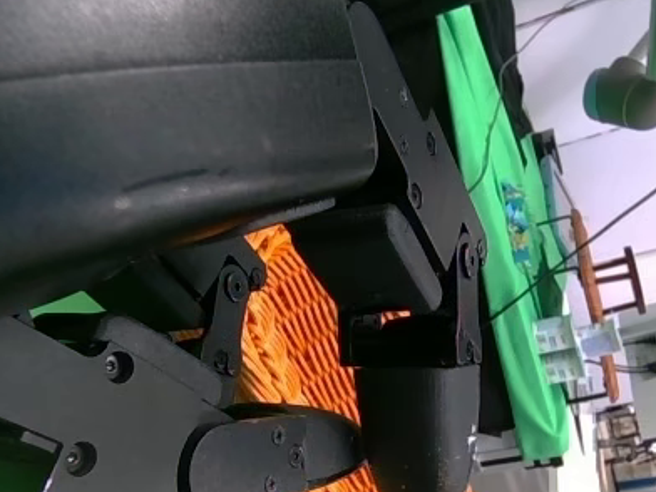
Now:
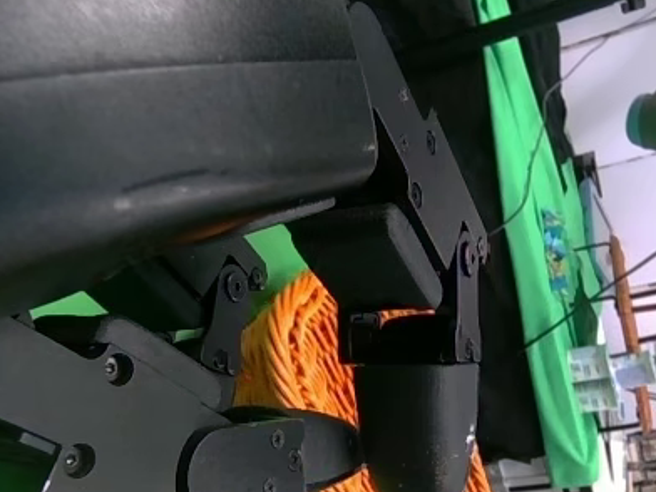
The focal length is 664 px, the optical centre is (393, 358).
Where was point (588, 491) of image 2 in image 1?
[558, 461]
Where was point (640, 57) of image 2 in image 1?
[594, 33]
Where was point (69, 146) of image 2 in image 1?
on the gripper
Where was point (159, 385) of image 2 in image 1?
on the gripper
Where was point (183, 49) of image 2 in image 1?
on the gripper
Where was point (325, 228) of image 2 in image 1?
on the gripper
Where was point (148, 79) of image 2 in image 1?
on the gripper
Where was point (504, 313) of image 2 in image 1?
hidden
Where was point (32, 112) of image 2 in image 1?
on the gripper
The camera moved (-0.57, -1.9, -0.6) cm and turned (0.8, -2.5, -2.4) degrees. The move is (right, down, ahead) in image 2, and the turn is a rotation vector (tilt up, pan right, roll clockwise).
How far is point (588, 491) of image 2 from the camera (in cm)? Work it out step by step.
Same point in image 1: (558, 461)
Lens distortion: small
With the camera's turn undone = (558, 461) rotated by (-0.8, 2.5, 2.4) degrees = (585, 479)
Disparity in y = 479 - 491 = -12 px
Pixels from centre = 479 - 358 = 121 px
Depth = (focal length · move down - pixels from centre · move ahead) / disparity = (664 · (-1.9) - 121 · (-0.6)) / (-12) = (-1261.6 - (-72.6)) / (-12) = -1189 / (-12) = 99.1 cm
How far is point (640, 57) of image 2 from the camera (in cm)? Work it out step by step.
Same point in image 1: (594, 33)
Lens distortion: small
With the camera's turn undone = (594, 33) rotated by (-0.8, 2.5, 2.4) degrees = (638, 49)
Disparity in y = 49 - 57 = -8 px, too small to triangulate
Depth ≈ 160.1 cm
